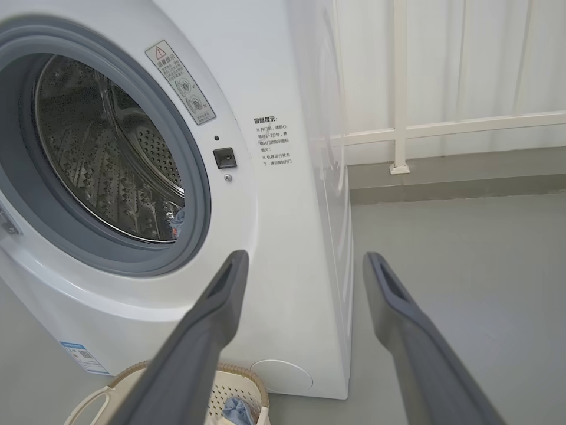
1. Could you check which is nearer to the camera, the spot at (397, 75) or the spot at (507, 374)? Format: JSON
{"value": "spot at (507, 374)"}
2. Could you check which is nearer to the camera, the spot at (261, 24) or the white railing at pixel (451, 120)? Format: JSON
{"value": "spot at (261, 24)"}
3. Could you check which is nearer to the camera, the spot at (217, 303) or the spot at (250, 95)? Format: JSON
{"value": "spot at (217, 303)"}
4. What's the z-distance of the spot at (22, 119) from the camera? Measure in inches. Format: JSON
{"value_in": 16.0}
